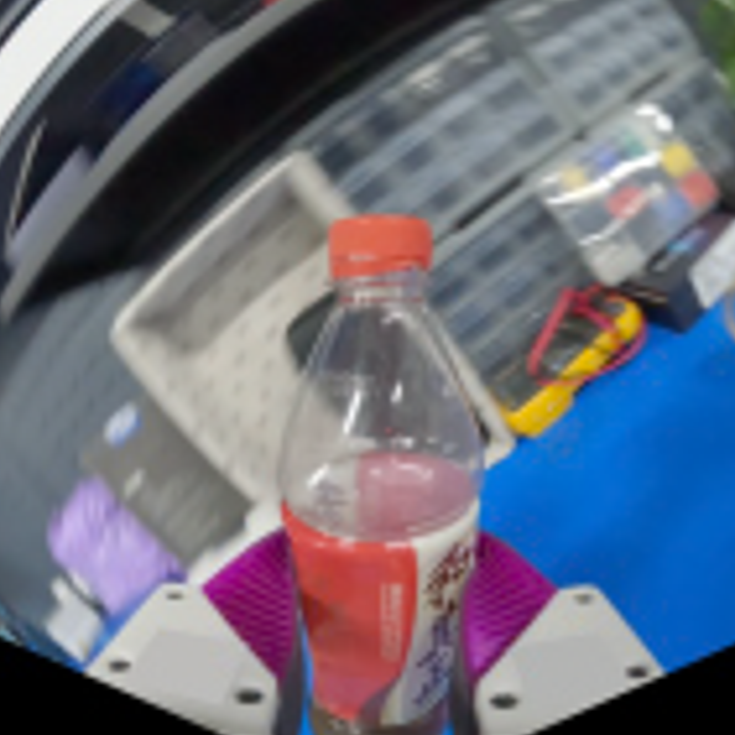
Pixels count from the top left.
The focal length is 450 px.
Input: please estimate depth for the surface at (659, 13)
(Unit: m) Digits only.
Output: 0.355
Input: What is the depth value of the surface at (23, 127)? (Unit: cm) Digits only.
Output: 39.1
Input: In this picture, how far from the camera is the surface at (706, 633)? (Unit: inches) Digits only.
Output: 6.0
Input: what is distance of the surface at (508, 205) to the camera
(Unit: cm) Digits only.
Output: 44.8
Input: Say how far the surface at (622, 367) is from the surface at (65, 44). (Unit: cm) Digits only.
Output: 95.5
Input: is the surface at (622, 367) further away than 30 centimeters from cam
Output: yes
